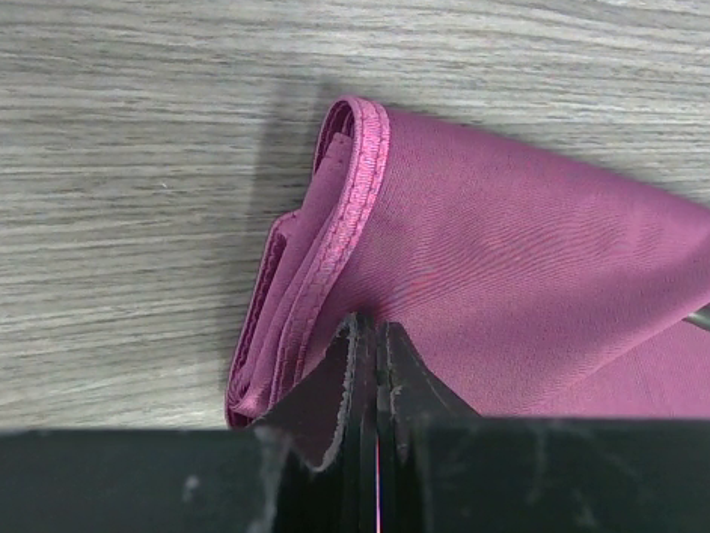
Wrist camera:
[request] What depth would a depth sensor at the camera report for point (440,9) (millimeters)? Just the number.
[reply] 138
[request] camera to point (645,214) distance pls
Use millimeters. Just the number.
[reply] 167
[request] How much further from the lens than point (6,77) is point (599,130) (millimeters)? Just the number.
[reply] 51
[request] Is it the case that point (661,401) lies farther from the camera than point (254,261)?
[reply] yep
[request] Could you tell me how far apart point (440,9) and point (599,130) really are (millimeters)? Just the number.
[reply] 61
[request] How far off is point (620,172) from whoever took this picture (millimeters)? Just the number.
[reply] 174
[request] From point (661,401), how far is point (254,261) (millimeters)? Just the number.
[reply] 147
